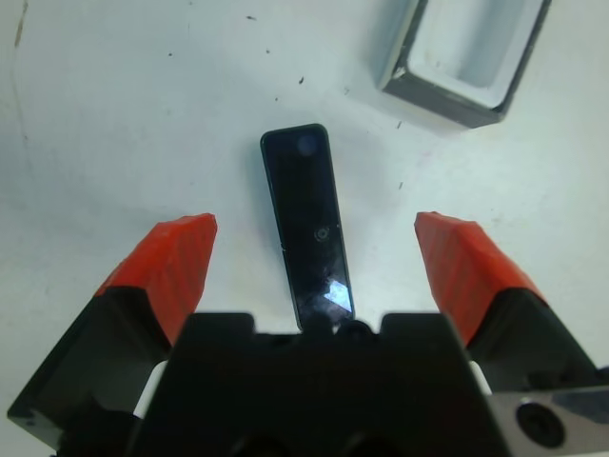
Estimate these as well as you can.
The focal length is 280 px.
What distance separates the spot at column 55, row 216 from the camera? Answer in a sentence.

The spot at column 55, row 216 sits about 12.5 centimetres away.

distance camera the spot at column 146, row 97
Tell me briefly.

Roughly 11.6 centimetres from the viewpoint.

what is distance of the spot at column 298, row 122 to the camera
Answer in a sentence.

That's 12.4 centimetres.

what depth is the spot at column 392, row 74 at
Tell me briefly.

Close to 10.7 centimetres.

Estimate how far from the lens the spot at column 56, row 277 is. Answer in a sentence.

The depth is 13.2 centimetres.

What's the camera depth reading for the spot at column 409, row 217? Tell me briefly.

Roughly 13.8 centimetres.

